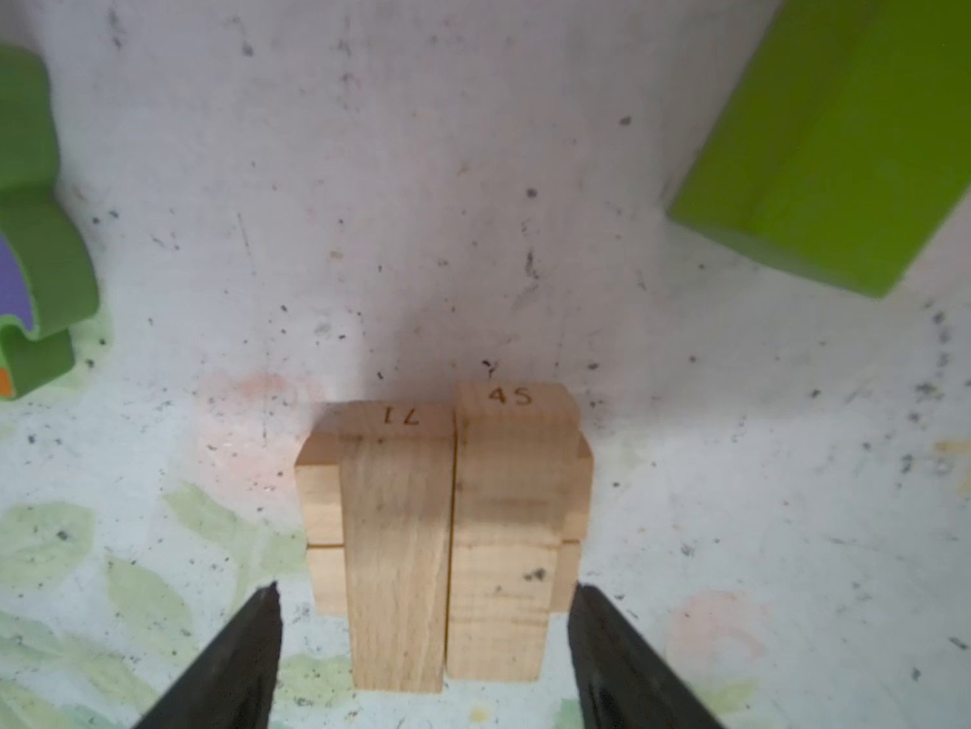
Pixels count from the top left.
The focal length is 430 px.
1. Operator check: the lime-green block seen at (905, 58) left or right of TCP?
Right
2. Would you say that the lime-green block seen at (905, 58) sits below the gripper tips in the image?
No
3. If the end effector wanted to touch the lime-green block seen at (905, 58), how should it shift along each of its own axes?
2.8 inches right; 3.8 inches up; 0.5 inches forward
